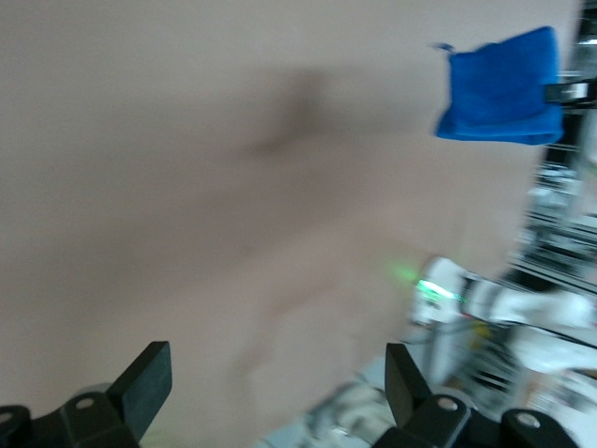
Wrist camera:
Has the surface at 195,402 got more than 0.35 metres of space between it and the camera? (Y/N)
Y.
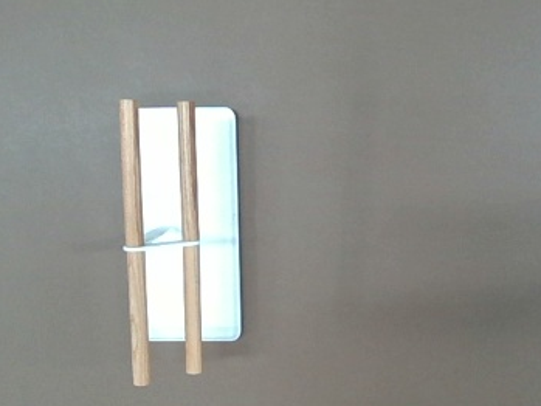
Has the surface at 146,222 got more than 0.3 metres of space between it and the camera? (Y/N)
Y.
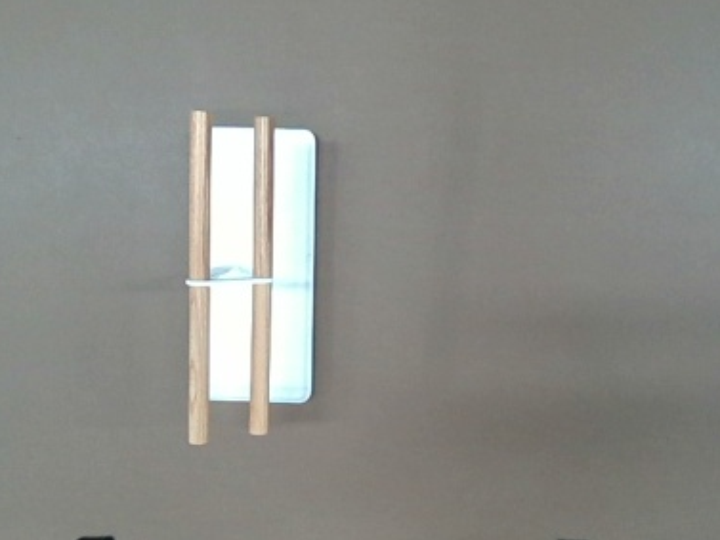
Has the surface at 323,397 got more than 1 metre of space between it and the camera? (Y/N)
N.
